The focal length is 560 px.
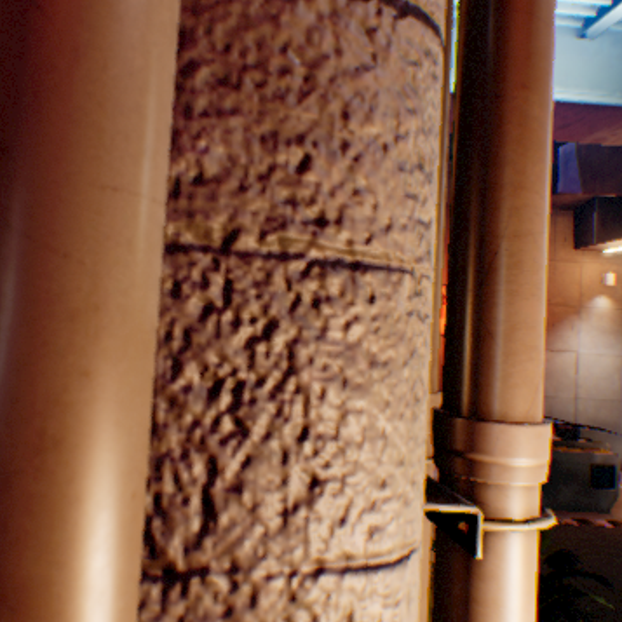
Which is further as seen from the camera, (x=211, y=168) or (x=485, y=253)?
(x=485, y=253)

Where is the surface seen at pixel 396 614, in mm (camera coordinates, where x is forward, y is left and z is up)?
(835, -113, -431)

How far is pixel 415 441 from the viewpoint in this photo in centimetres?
87

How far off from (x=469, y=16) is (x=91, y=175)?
4.02 ft

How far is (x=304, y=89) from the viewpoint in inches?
29.5

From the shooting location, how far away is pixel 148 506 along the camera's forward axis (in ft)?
2.22

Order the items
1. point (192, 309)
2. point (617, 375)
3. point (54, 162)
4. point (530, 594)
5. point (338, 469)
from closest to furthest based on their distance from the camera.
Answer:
point (54, 162) → point (192, 309) → point (338, 469) → point (530, 594) → point (617, 375)

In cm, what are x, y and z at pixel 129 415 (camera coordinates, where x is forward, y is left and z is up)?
(40, 13, -8)

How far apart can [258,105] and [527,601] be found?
3.71ft

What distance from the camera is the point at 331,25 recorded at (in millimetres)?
768

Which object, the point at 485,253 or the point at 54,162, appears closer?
the point at 54,162

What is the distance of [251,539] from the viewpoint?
0.71 meters

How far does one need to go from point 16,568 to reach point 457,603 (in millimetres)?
1130

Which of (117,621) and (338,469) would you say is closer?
(117,621)

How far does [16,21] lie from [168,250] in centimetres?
37

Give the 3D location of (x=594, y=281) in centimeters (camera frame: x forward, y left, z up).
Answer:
(2023, -913, 101)

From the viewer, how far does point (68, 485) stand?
13.9 inches

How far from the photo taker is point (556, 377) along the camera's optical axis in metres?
19.9

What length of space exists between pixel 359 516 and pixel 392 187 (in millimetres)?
460

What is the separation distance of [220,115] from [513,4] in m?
0.88

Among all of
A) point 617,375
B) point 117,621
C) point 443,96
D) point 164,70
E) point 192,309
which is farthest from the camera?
point 617,375

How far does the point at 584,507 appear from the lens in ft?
36.8

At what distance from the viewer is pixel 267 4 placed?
733mm
